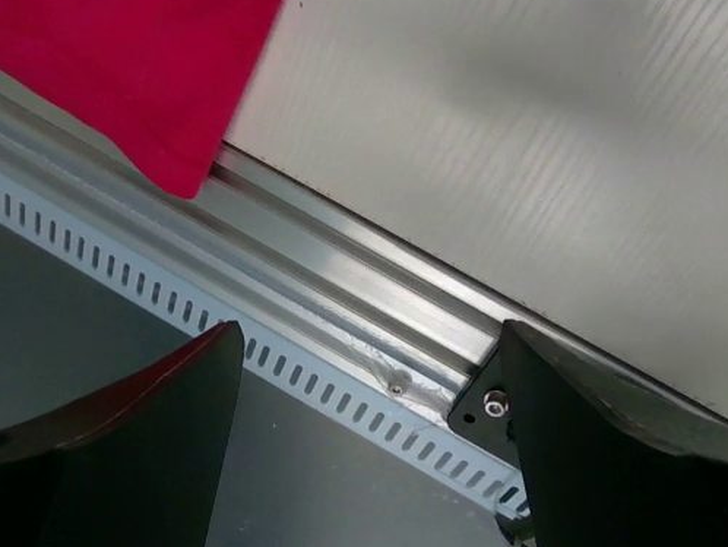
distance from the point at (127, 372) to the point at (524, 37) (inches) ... 12.7
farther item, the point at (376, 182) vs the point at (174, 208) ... point at (174, 208)
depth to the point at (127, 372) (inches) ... 15.3
